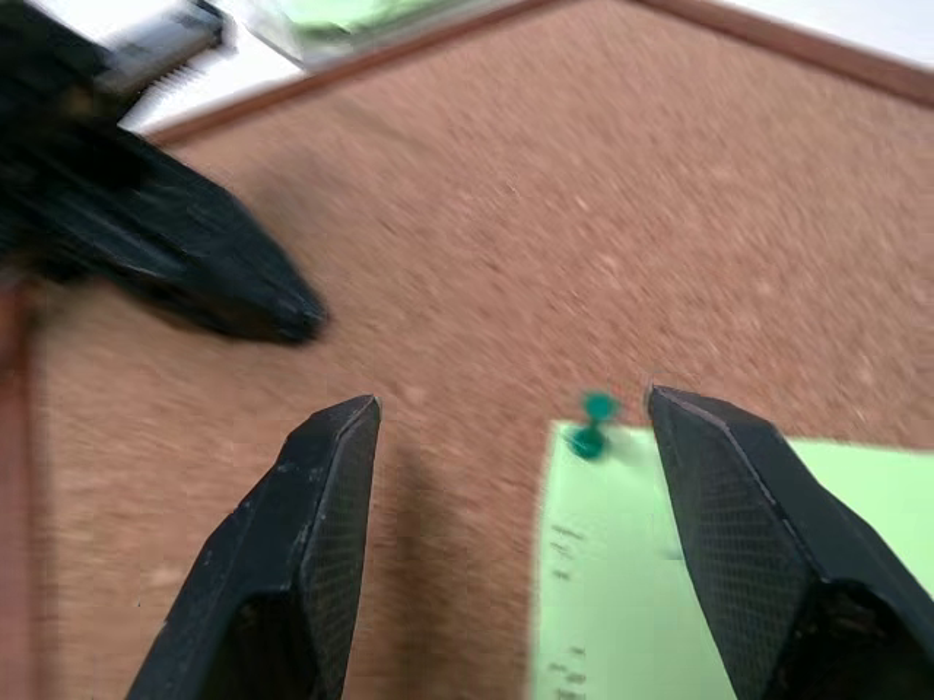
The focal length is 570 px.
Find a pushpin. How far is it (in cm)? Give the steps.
Location: (591, 426)
Edge pixels: (582, 458), (605, 393)
Size in pixels = sqrt((605 - 582)^2 + (458 - 393)^2) = 69 px
Actual size ≈ 1.4 cm
Distance from the camera = focal length * actual size / size in pixels = 570 * 1.4 / 69 = 11.6 cm
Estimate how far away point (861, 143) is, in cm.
16.3
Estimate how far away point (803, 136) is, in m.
0.169
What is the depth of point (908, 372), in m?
0.113
